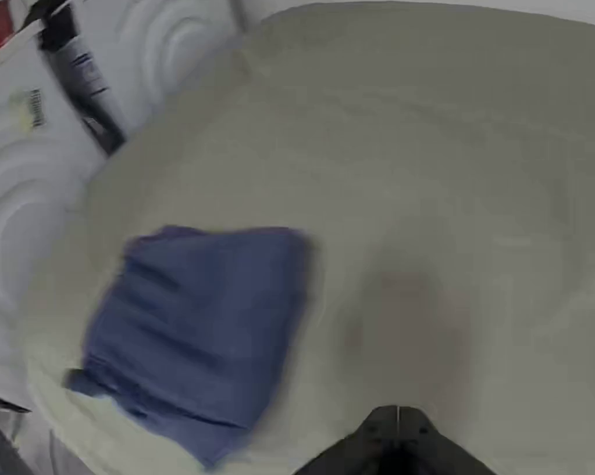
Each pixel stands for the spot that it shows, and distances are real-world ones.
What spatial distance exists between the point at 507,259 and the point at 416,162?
147 millimetres

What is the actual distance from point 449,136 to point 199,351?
33.6 cm

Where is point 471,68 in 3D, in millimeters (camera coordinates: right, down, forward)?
(255, -283, 436)

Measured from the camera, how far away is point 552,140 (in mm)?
300

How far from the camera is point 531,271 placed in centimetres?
22.1

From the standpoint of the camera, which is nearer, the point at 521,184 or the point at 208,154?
the point at 521,184

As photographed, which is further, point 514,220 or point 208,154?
point 208,154

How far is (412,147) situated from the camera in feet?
1.13

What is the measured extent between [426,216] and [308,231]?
111 millimetres

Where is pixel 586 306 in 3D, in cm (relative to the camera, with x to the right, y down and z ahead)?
(22.7, 5.2, 18.7)

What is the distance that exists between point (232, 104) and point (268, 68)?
13.0 cm

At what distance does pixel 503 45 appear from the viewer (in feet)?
1.59

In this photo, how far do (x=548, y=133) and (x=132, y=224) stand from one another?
0.54m

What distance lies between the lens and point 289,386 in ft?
0.77

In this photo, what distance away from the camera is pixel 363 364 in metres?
0.23

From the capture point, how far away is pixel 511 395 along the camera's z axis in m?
0.17

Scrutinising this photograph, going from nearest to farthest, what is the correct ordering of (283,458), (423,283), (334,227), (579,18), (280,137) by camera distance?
(283,458), (423,283), (334,227), (280,137), (579,18)

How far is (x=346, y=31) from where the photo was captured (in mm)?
649

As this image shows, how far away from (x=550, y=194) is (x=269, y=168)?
1.024 feet

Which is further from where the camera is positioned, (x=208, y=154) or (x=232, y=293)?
(x=208, y=154)

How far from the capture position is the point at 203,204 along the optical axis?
39.0cm

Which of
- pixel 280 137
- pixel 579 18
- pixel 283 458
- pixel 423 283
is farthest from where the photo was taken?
pixel 579 18

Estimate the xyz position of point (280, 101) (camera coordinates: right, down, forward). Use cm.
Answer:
(-3.5, -20.7, 48.8)
